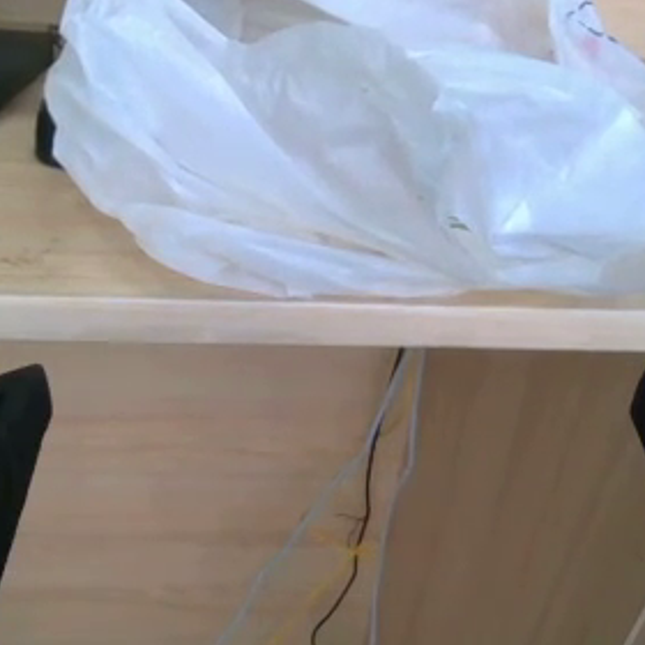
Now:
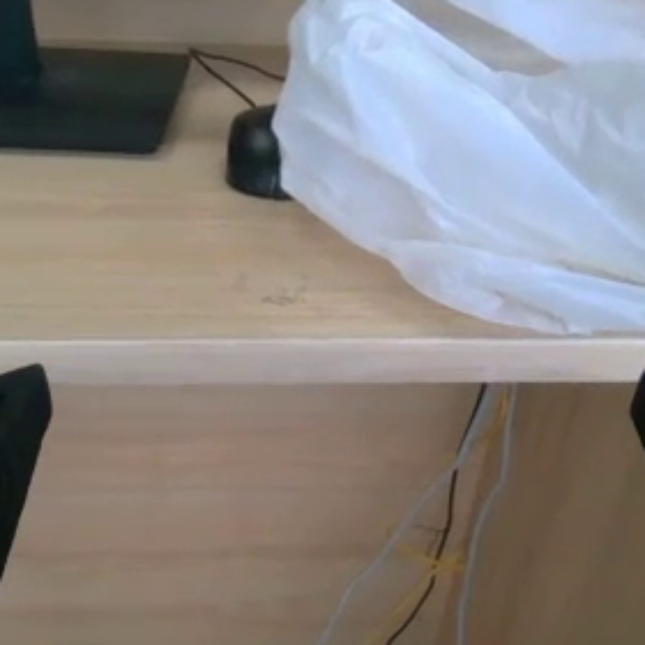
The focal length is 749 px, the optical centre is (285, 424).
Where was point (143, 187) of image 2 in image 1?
out of view
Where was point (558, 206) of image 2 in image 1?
[261, 169]
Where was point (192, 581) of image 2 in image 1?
[113, 563]
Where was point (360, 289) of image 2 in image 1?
[107, 252]
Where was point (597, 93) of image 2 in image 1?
[286, 58]
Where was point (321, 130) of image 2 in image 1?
[72, 97]
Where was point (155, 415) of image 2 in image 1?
[66, 396]
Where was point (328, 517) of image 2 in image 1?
[245, 502]
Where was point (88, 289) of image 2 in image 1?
out of view
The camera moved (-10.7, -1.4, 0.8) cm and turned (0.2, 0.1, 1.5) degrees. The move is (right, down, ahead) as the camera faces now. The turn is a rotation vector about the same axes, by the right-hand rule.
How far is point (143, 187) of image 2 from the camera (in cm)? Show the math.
In image 1: out of view, so can't triangulate
Depth ≈ 37.6 cm
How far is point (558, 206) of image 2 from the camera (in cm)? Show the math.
In image 1: (261, 169)
Lens distortion: small
Without the rotation = (261, 169) rotated by (-0.2, -0.1, -1.5) degrees = (253, 173)
Disparity in x = 253 − 558 = -305 px
Pixels from centre = 253 − 285 = -32 px
Depth = (focal length × move right − pixels from centre × move ahead) / disparity = (749 × (-10.7) − (-32) × 0.8) / (-305) = (-8014.3 − (-25.6)) / (-305) = -7988.7 / (-305) = 26.2 cm
